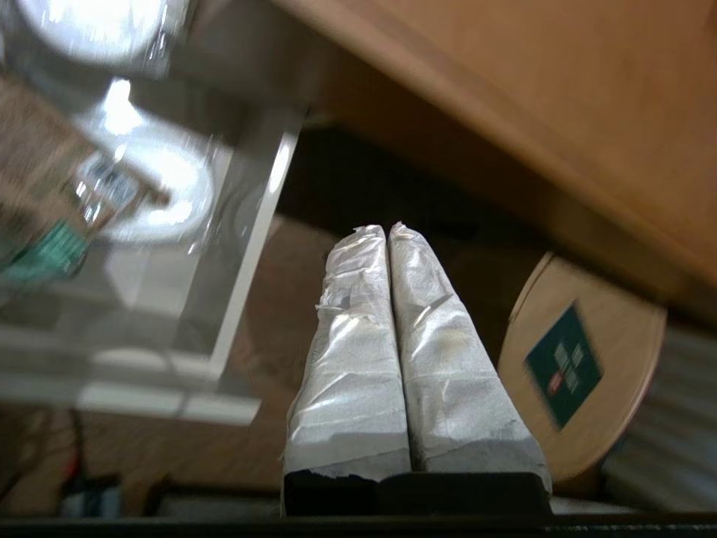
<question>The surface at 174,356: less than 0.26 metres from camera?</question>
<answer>No.</answer>
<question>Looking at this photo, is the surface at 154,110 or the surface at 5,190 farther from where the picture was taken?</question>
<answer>The surface at 154,110.</answer>
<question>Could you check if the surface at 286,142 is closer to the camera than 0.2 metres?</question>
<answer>No.</answer>
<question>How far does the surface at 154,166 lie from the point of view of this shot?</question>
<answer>0.471 metres.</answer>
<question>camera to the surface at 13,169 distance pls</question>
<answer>0.392 metres.</answer>
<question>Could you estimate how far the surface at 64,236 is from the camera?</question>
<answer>0.413 metres.</answer>
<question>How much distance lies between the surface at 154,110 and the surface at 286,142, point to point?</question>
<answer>0.170 metres.</answer>
